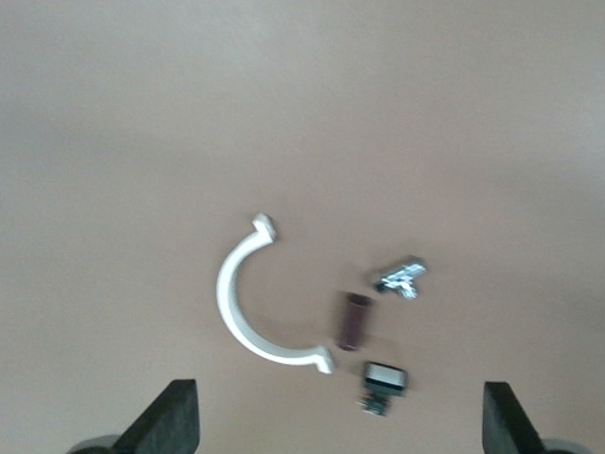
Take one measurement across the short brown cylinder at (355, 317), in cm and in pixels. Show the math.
Real span ≈ 6.5 cm
Opposite edges: (349, 349), (360, 294)
Apparent span = √((360 - 349)² + (349 - 294)²) = 56 px
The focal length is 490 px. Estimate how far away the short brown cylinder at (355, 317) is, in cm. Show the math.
Depth = focal length · real span / apparent span = 490 · 6.5 / 56 = 56.9 cm
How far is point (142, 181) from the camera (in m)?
0.552
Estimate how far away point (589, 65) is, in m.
0.487
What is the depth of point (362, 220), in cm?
54.5
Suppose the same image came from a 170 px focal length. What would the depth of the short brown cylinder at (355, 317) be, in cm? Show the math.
Depth = focal length · real span / apparent span = 170 · 6.5 / 56 = 19.7 cm
